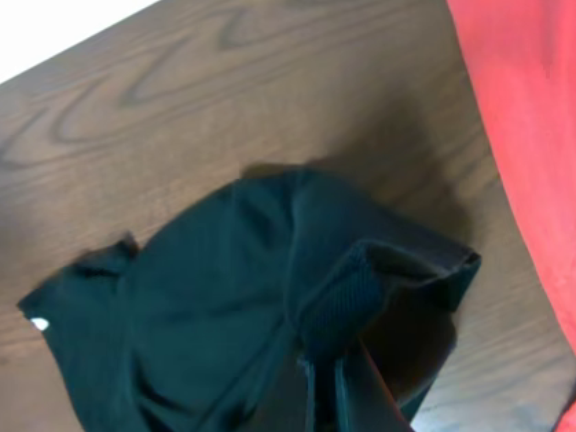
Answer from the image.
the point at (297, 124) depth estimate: 46.2 centimeters.
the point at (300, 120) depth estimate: 46.2 centimeters.
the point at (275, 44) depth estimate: 48.3 centimeters.
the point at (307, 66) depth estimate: 46.7 centimeters.
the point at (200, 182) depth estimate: 49.2 centimeters.
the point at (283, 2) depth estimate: 48.6 centimeters.
